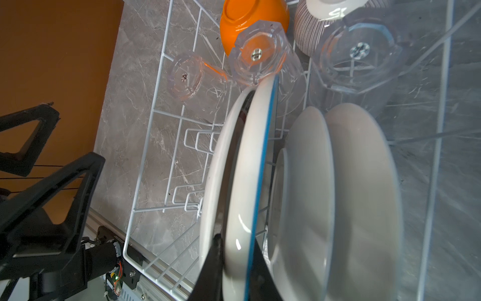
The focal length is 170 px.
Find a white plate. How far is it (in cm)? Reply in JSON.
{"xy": [259, 127], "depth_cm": 8.7}
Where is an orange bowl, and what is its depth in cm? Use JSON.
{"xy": [241, 11], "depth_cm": 23.8}
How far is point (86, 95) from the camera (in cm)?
57.5
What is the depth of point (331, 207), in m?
0.076
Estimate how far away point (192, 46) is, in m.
0.396
